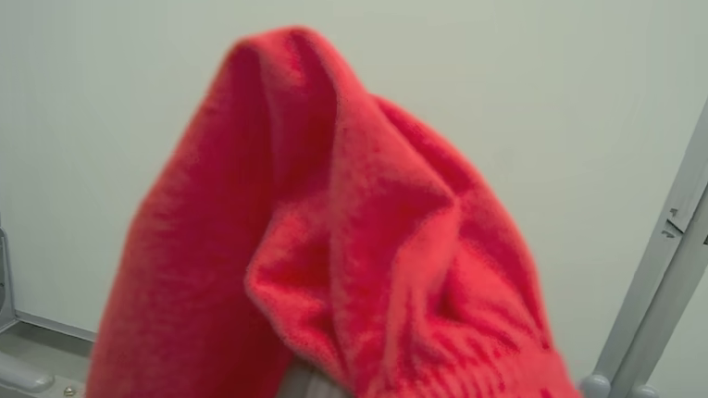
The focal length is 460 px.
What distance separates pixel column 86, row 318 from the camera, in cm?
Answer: 76.8 cm
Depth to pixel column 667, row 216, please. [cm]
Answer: 55.5 cm
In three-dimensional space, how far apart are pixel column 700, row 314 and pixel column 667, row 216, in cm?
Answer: 14.6 cm
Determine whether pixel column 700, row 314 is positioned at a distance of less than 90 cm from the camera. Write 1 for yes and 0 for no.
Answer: 1
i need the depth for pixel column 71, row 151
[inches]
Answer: 26.3 in
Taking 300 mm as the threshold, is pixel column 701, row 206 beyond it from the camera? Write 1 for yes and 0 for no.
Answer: 1
